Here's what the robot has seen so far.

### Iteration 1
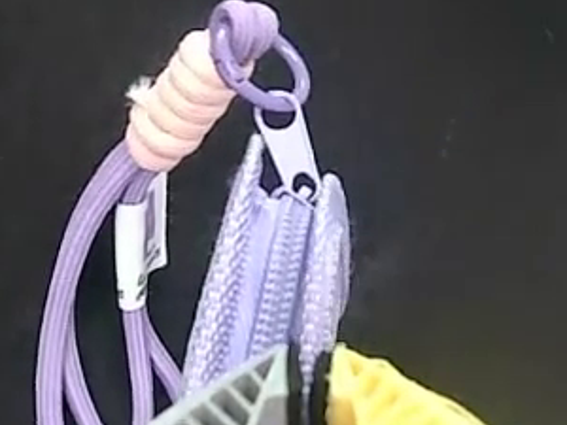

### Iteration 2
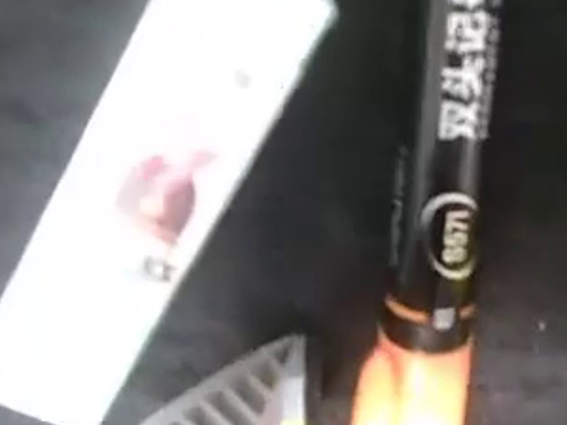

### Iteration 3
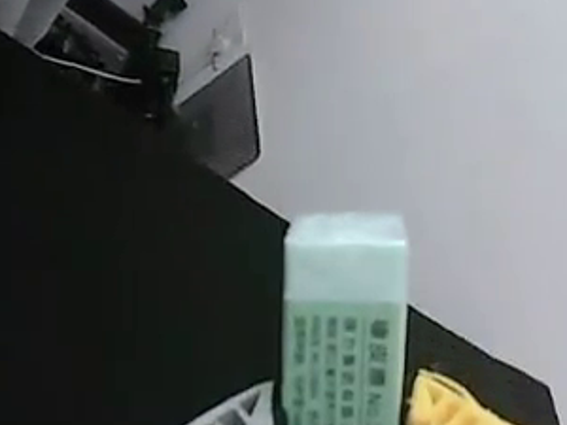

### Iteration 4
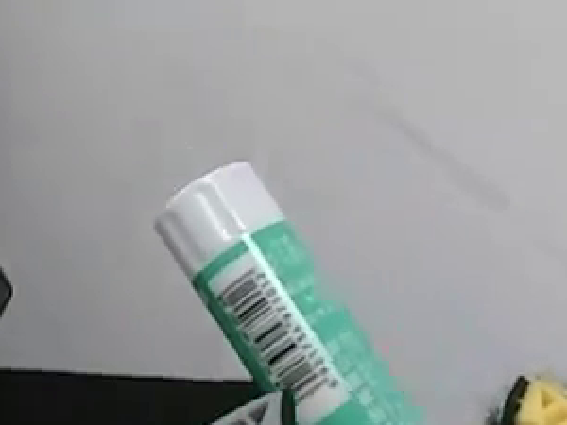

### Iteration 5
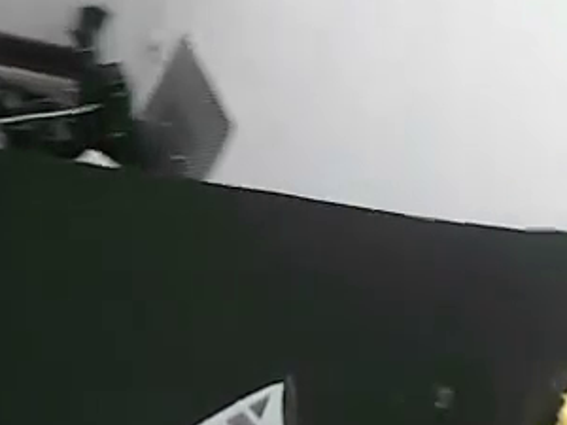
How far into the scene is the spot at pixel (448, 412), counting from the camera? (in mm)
Somewhere near 474 millimeters.
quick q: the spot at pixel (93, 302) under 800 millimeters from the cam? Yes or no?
yes
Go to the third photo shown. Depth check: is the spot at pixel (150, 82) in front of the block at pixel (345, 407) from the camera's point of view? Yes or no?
no
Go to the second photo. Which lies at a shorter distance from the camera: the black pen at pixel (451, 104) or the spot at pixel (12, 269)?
The black pen at pixel (451, 104) is closest.
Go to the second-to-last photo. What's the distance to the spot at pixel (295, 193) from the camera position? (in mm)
Roughly 878 millimeters from the viewpoint.
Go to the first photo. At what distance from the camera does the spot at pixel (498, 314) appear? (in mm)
Its depth is about 298 millimeters.
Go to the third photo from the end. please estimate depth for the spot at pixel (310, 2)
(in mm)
Approximately 1274 millimeters.
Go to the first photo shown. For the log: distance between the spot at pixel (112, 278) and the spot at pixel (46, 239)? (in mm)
approx 20 millimeters
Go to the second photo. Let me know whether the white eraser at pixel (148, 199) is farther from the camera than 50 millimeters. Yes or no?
yes
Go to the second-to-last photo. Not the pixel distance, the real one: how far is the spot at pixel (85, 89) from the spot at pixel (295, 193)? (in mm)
383 millimeters
